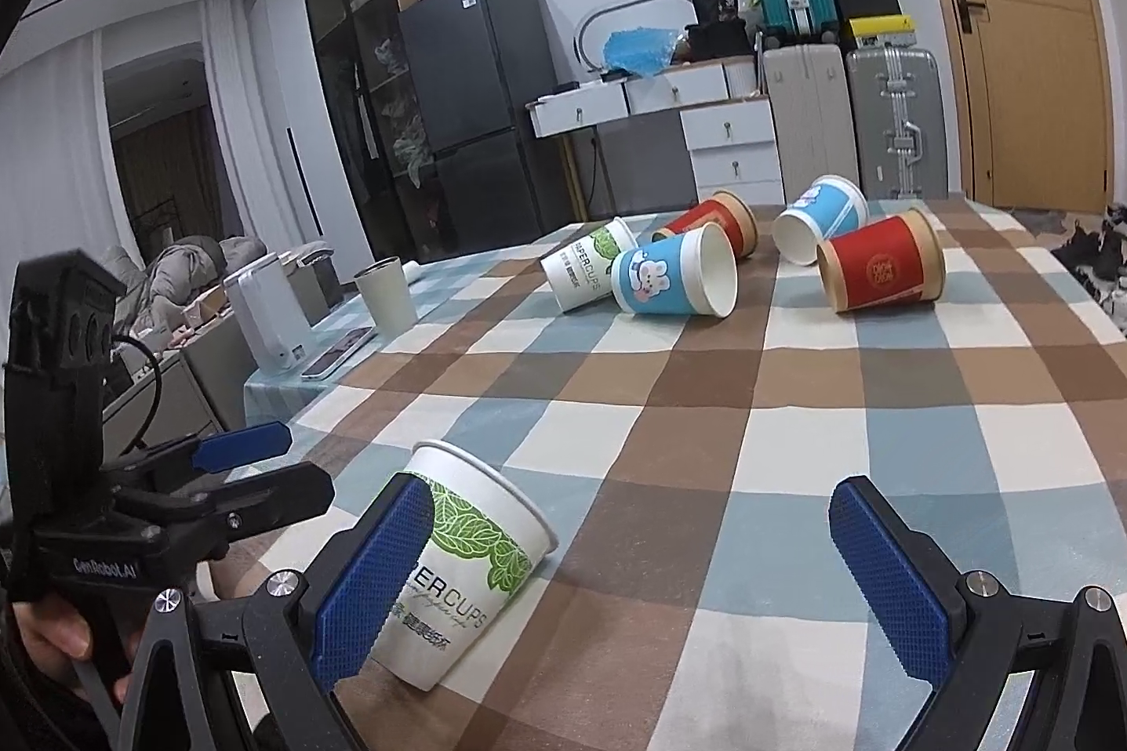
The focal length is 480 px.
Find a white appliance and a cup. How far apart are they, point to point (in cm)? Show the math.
White appliance: pixel (267, 310), depth ~ 71.9 cm
Cup: pixel (685, 275), depth ~ 34.7 cm
Offset across the image ~ 72.9 cm
Depth offset = 71.9 - 34.7 = 37.2 cm
Distance = sqrt(offset across the image**2 + depth offset**2) = sqrt(72.9**2 + 37.2**2) = 81.8 cm
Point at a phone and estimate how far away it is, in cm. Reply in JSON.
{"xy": [354, 339], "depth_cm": 81.5}
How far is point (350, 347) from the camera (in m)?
0.774
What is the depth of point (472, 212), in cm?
218.5
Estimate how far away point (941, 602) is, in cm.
6.0
